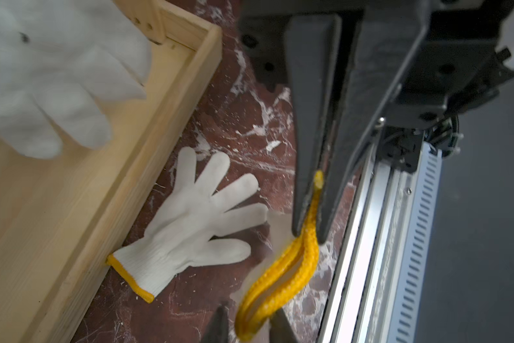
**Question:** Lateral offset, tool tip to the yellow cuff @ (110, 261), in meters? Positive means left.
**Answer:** +0.164

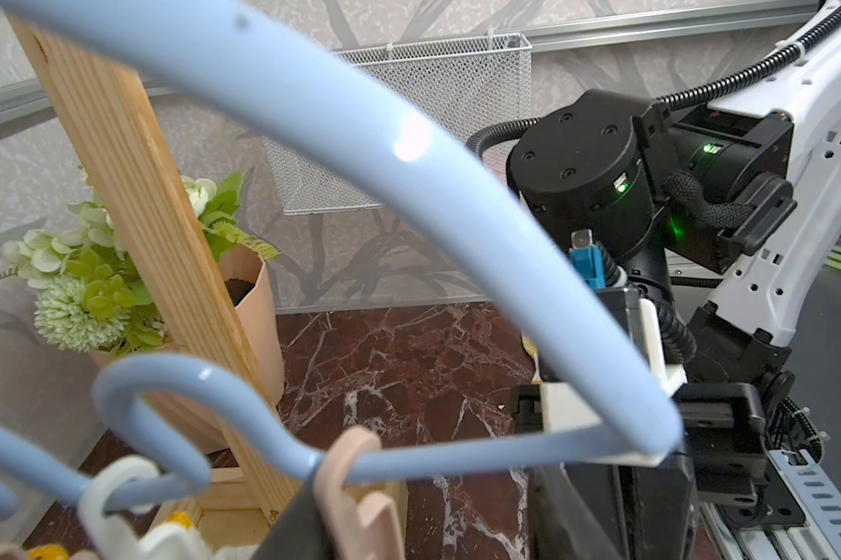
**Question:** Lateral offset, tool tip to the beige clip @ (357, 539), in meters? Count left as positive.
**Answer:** +0.015

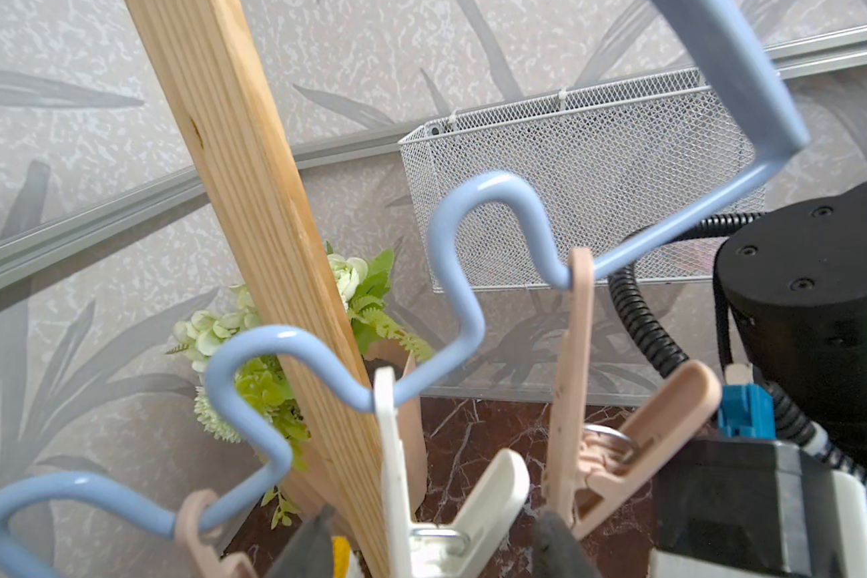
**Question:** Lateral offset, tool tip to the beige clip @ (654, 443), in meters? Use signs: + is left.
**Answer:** -0.056

